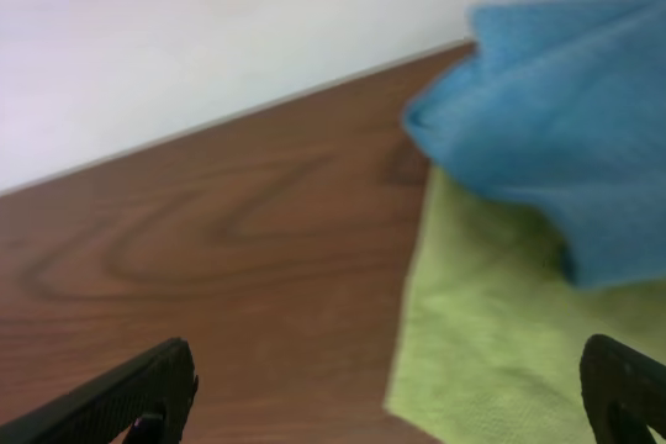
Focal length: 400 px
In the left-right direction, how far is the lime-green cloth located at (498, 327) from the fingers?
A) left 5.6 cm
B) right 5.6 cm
B) right 5.6 cm
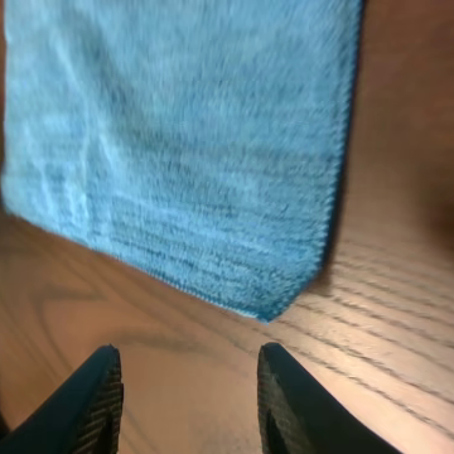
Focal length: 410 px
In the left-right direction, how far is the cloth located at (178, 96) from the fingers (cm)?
left 0.3 cm
